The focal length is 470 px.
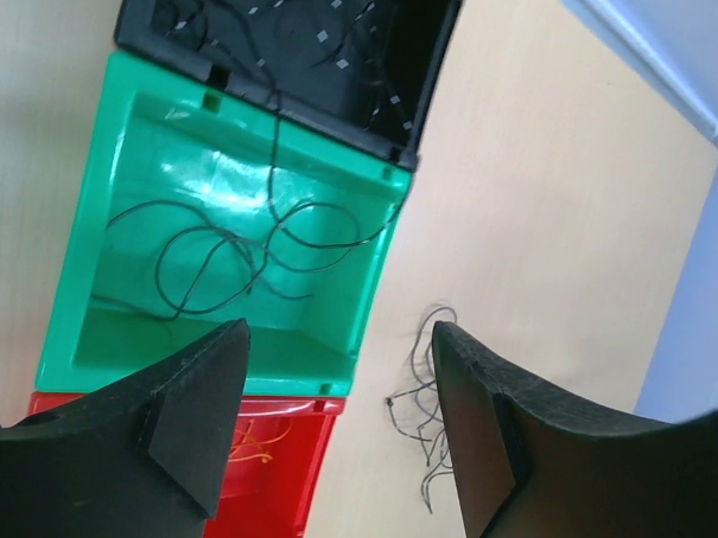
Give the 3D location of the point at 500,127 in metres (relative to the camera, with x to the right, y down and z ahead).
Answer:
(0.115, -0.116, 0.381)

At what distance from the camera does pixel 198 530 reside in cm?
10.3

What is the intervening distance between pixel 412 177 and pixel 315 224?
8.1cm

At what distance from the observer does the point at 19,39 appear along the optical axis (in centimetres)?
19.6

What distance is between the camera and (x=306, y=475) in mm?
290

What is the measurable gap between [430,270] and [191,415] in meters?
0.288

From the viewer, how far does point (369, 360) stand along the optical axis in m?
0.356

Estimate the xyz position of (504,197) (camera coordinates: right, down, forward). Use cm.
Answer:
(12.7, -6.2, 40.5)

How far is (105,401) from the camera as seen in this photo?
0.083 metres

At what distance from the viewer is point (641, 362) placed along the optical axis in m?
0.675

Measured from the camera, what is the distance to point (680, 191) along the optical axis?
2.015 feet

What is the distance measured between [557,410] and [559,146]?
1.357 ft

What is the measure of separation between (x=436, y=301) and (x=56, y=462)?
344mm

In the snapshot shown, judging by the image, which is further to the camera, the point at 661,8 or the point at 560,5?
the point at 661,8

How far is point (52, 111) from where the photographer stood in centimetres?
20.8

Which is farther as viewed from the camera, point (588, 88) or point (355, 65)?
point (588, 88)

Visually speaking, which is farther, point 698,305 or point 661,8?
point 698,305

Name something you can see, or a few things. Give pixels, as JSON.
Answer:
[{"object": "dark wire", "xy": [230, 255]}]
